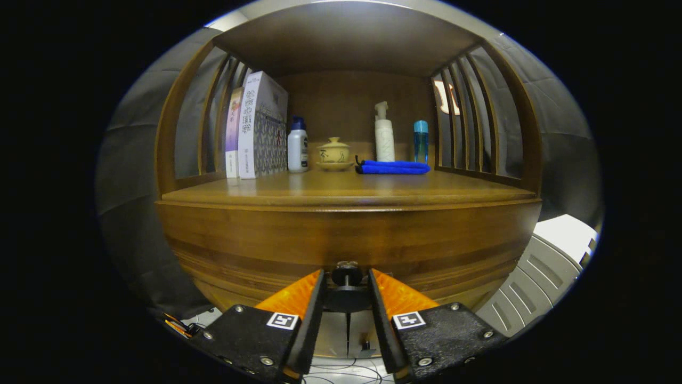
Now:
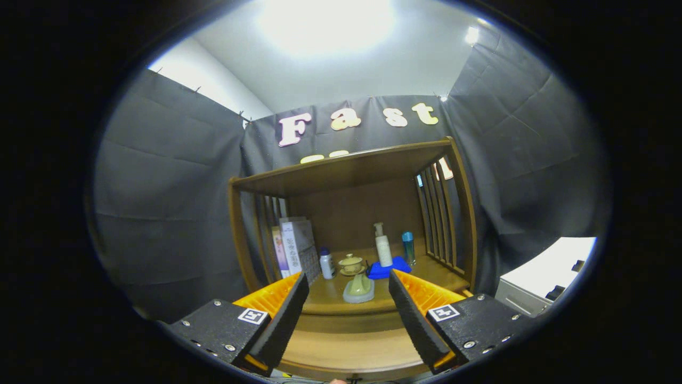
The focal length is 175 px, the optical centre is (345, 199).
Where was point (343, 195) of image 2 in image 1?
[339, 76]
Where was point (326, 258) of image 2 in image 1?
[298, 133]
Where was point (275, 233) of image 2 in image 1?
[235, 96]
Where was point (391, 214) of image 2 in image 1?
[397, 107]
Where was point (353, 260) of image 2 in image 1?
[339, 144]
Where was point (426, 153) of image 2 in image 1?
[458, 36]
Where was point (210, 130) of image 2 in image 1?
out of view
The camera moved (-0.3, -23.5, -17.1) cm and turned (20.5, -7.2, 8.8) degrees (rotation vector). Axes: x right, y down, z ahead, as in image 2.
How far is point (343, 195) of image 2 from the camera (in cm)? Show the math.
Match in image 1: (339, 76)
Lens distortion: too large to triangulate
Estimated depth ≈ 69.2 cm
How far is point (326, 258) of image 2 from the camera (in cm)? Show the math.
Match in image 1: (298, 133)
Lens distortion: too large to triangulate
Estimated depth ≈ 53.8 cm
